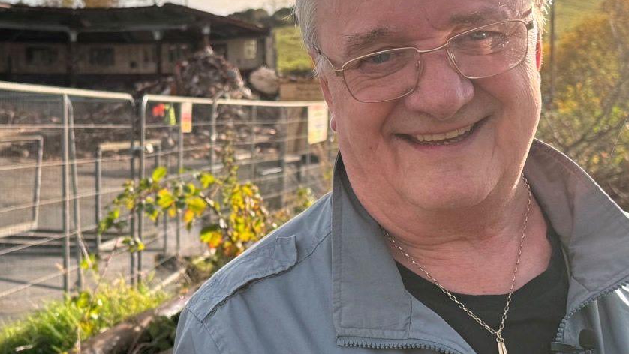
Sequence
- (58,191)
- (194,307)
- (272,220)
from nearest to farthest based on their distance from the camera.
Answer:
(194,307)
(272,220)
(58,191)

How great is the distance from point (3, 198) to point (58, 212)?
126cm

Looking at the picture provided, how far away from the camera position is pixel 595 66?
10.9 m

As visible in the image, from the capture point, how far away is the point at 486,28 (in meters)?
1.65

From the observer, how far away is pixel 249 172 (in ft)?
36.3

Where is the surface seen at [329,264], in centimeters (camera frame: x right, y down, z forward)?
(2, 15, 159)

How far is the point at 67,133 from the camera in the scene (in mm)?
7708

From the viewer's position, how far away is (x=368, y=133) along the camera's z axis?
1665 millimetres

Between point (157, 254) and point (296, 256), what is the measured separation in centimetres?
811

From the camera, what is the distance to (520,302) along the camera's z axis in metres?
1.73

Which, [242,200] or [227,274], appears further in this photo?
[242,200]

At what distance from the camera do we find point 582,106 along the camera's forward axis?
385 inches

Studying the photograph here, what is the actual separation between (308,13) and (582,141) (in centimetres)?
700

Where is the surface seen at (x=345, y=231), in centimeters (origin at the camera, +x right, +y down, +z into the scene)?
(5, 9, 162)

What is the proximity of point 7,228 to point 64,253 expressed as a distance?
0.73 meters

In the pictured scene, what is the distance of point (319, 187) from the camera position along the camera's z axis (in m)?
13.2

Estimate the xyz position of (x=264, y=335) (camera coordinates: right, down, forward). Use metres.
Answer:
(-0.08, 0.25, 1.47)

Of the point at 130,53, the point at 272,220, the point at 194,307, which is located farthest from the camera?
the point at 130,53

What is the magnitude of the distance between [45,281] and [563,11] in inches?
2112

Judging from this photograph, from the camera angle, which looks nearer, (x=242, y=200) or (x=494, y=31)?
(x=494, y=31)

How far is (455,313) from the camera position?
1673mm

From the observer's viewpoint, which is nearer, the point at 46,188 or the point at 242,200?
the point at 242,200

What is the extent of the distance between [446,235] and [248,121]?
9.61 meters
